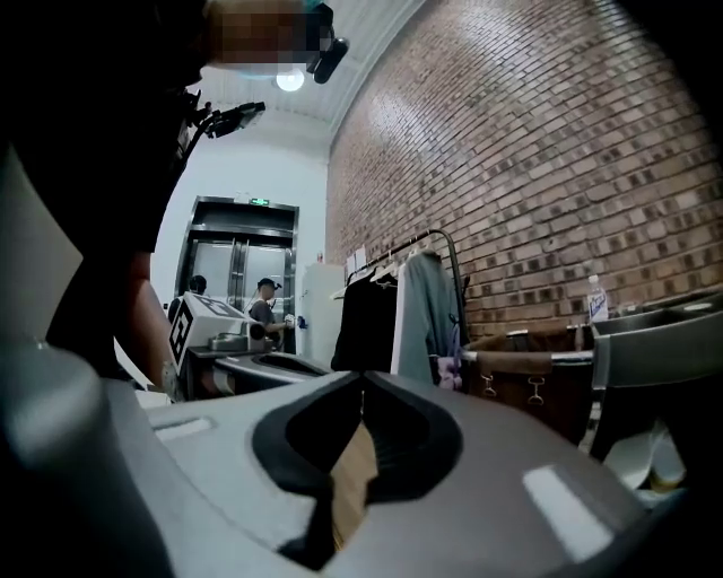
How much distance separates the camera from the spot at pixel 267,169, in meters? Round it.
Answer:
roughly 2.7 m
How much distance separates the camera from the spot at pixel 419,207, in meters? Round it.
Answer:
roughly 1.1 m
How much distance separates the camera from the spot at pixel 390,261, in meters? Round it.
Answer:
roughly 1.0 m
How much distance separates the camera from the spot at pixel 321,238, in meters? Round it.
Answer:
roughly 3.1 m
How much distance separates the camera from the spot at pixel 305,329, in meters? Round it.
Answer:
roughly 2.1 m
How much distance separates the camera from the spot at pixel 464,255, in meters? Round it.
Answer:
roughly 0.8 m
